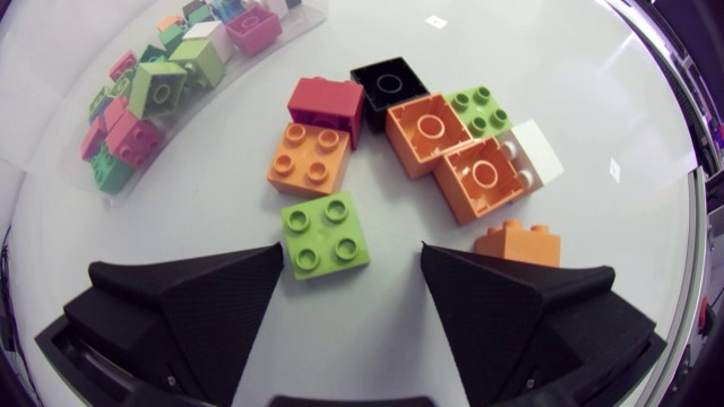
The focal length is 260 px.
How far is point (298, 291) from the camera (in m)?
0.112
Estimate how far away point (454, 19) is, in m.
0.177
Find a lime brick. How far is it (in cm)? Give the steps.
Pixel: (326, 235)
Opposite edges: (285, 247), (359, 226)
Size in pixels = sqrt((359 - 285)^2 + (247 - 226)^2) = 77 px
Real size: about 3.2 cm
Depth = focal length * real size / size in pixels = 260 * 3.2 / 77 = 10.8 cm
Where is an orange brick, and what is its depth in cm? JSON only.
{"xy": [519, 244], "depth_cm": 8.4}
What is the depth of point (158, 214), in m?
0.129
